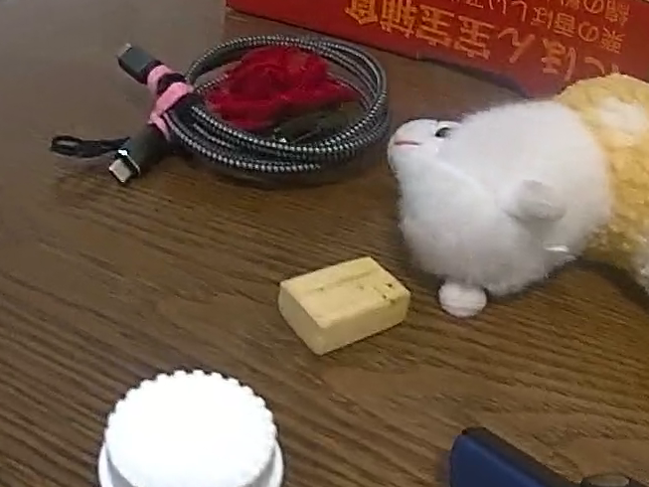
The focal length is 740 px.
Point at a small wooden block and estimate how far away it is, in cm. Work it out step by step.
Pixel: (343, 303)
Endpoints: (286, 323), (403, 284)
Size in pixels = sqrt((403 - 286)^2 + (323 - 284)^2) = 123 px
Physical size: about 3.4 cm
Distance from the camera = focal length * physical size / size in pixels = 740 * 3.4 / 123 = 20.5 cm
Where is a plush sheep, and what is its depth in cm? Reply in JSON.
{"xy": [590, 203], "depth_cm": 19.4}
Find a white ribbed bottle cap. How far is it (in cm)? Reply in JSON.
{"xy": [190, 472], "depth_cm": 14.5}
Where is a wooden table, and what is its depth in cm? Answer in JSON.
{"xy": [12, 239], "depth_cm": 23.6}
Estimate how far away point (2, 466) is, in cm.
16.3
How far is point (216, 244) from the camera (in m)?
0.235
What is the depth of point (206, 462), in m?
0.147
